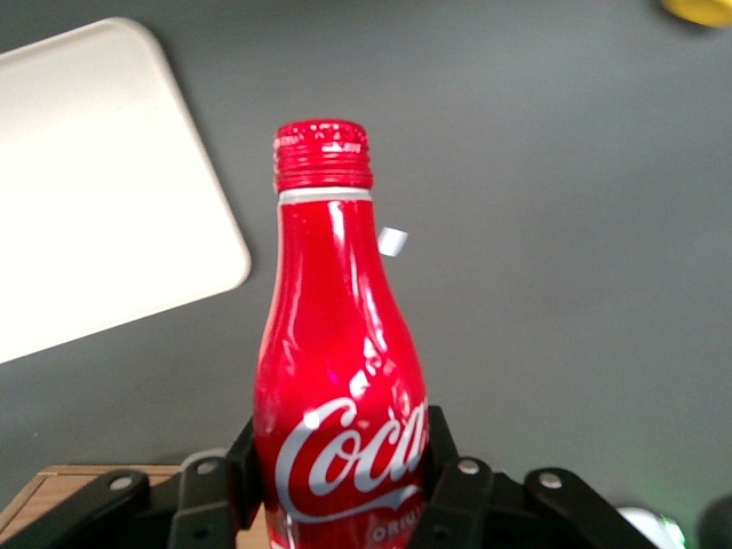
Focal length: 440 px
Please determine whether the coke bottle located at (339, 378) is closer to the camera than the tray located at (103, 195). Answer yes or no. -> yes
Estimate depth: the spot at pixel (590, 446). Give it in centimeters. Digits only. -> 59.8
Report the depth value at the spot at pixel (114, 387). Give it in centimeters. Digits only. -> 51.3
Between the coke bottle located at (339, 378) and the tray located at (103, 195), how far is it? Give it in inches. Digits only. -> 17.1
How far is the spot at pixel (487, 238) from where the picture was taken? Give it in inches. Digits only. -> 19.1
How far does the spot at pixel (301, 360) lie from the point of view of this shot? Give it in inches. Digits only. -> 4.3
